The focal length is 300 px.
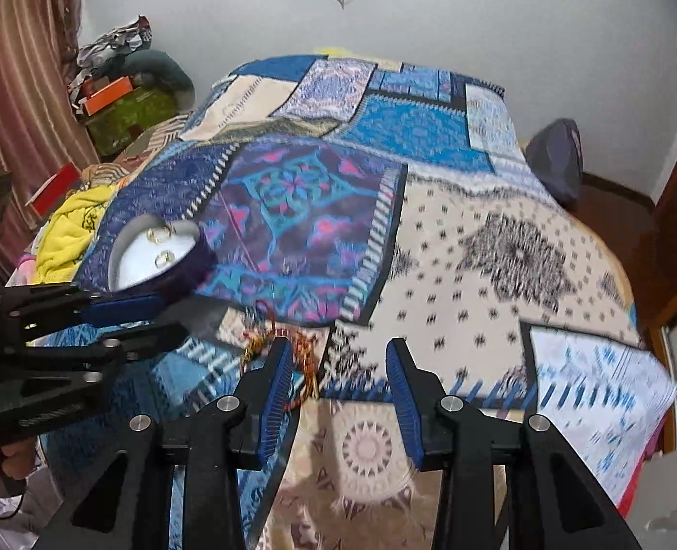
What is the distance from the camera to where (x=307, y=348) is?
0.655ft

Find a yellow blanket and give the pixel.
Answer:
(72, 225)

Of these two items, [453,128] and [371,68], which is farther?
[371,68]

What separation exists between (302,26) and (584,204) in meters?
1.683

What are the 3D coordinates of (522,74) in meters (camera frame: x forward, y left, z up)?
(0.977, -0.880, 0.951)

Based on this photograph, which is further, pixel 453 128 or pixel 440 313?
pixel 453 128

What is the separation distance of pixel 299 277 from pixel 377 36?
1393mm

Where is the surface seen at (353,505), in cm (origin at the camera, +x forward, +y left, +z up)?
(11.9, -0.8, -11.7)

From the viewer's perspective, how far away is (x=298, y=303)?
0.226m

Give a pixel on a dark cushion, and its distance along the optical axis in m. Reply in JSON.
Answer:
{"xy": [556, 157], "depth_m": 1.023}

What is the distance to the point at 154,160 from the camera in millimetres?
436

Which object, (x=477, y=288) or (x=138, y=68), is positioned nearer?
(x=477, y=288)

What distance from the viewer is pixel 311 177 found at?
0.972 feet

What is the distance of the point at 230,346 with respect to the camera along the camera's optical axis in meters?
0.205

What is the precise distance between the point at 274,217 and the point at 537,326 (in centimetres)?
23.6

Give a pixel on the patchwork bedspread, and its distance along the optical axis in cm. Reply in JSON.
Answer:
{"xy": [442, 225], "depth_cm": 24.4}

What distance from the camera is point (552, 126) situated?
106.0 cm

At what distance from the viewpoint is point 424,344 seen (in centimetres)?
15.9

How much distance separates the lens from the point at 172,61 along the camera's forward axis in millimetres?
1167

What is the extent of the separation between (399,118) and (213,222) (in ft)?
1.440
